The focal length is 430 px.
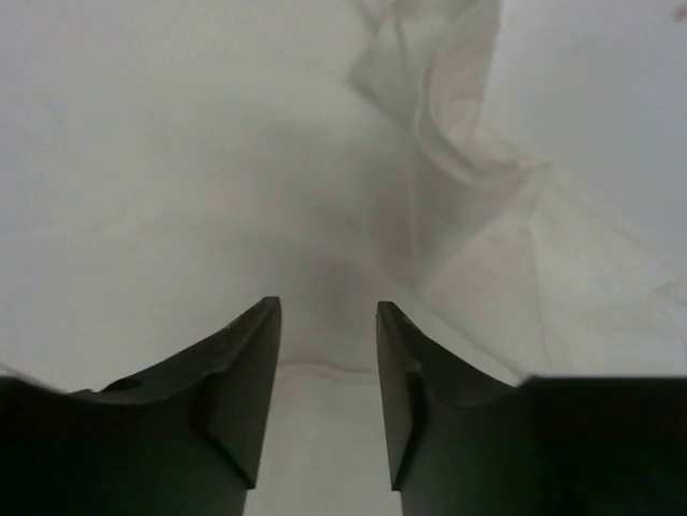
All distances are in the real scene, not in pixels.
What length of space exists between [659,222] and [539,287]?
0.068 meters

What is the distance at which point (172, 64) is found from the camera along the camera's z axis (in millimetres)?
201

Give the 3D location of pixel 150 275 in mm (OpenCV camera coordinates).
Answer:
(-110, 10, 240)

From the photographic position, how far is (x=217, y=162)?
0.216 meters

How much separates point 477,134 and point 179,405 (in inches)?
7.49

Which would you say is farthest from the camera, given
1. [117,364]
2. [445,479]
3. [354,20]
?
[117,364]

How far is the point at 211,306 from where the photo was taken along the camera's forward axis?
0.245 metres

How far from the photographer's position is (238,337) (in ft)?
0.343

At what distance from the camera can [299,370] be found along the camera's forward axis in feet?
0.844

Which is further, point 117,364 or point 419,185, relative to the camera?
point 117,364

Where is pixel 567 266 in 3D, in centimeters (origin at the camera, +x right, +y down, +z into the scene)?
(12.2, 0.4, 23.0)

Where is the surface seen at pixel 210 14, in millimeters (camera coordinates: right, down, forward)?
(-60, -110, 193)

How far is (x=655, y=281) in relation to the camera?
0.231 metres

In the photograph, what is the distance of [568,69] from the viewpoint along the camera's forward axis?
0.195 metres

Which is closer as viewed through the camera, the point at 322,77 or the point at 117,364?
the point at 322,77

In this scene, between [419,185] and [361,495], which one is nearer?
[419,185]

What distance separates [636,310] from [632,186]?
2.88 inches

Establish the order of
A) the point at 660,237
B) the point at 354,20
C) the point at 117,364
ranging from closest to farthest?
the point at 354,20 → the point at 660,237 → the point at 117,364

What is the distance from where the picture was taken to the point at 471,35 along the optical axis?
0.192m

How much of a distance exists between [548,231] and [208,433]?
0.206 meters

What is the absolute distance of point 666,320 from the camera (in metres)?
0.239

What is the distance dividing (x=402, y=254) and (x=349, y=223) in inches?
1.31

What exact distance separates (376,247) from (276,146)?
7.3 centimetres
